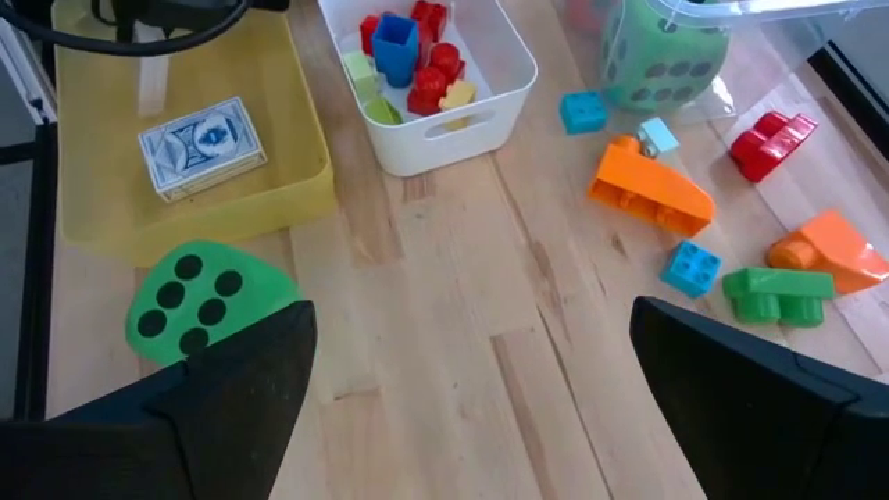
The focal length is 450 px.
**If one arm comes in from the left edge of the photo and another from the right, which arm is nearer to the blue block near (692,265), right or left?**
right

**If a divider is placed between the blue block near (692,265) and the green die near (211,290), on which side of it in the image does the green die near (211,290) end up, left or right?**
left

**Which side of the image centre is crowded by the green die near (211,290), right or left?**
left

